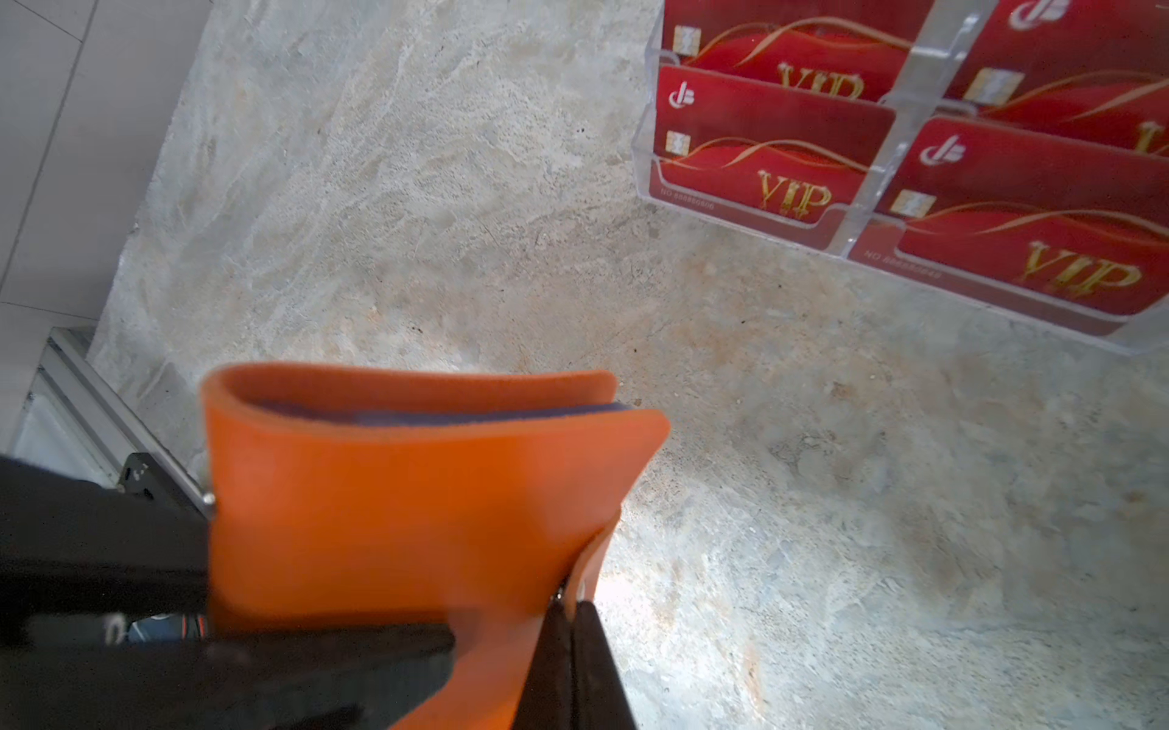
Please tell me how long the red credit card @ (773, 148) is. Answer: 8.5 centimeters
